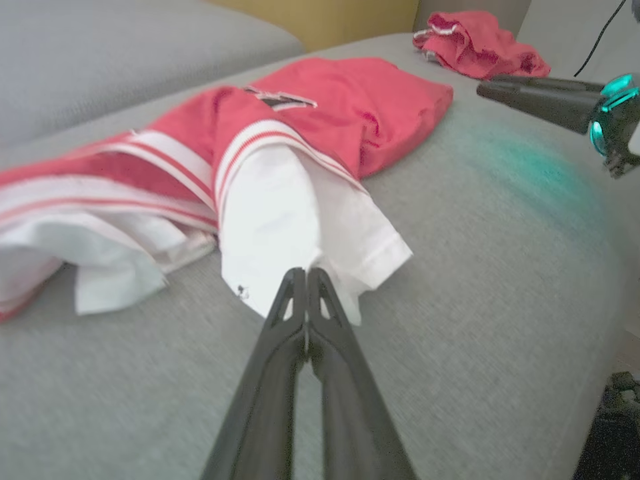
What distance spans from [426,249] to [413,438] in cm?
11.6

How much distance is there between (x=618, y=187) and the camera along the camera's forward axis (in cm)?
32.5

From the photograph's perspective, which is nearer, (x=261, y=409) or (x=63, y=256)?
(x=261, y=409)

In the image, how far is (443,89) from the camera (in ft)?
1.139

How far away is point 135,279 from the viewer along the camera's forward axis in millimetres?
170

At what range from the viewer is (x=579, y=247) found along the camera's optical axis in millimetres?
257

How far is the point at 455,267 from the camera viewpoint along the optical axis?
8.52 inches

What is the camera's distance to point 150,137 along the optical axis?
6.75 inches

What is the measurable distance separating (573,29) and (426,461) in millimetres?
1134

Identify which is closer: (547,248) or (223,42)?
(547,248)

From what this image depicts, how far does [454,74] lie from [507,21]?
0.589 metres

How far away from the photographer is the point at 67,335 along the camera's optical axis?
0.503 ft

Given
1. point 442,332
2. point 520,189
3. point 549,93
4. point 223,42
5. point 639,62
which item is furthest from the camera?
point 639,62

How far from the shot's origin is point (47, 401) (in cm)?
13.3

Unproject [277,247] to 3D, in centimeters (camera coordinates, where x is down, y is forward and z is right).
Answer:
(0.3, 12.8, -1.7)

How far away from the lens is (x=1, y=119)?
0.451m

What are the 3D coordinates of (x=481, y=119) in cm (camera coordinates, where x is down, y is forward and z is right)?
(-12.8, 35.4, 17.1)

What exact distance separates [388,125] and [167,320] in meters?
0.242

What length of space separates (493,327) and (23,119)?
598mm

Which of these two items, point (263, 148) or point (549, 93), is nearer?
point (263, 148)

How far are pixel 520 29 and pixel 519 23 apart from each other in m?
0.022

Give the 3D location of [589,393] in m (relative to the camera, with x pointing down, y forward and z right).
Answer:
(0.091, 0.189, 0.161)

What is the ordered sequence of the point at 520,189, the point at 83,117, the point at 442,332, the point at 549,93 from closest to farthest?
the point at 442,332, the point at 549,93, the point at 520,189, the point at 83,117
